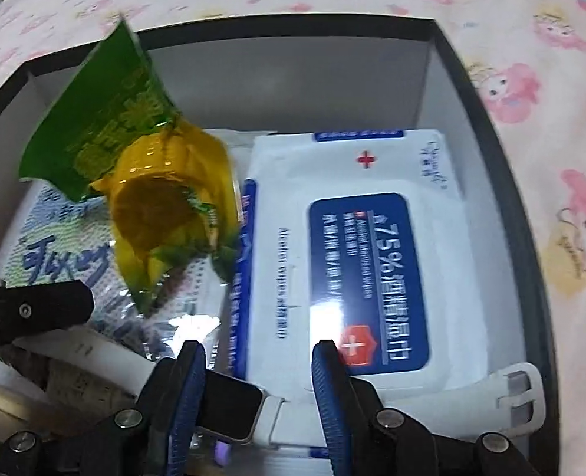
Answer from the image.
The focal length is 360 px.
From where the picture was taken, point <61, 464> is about 6 cm away.
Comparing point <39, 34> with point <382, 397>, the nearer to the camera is point <382, 397>.
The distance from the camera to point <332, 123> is 25 cm.
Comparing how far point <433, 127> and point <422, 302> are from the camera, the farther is point <433, 127>.
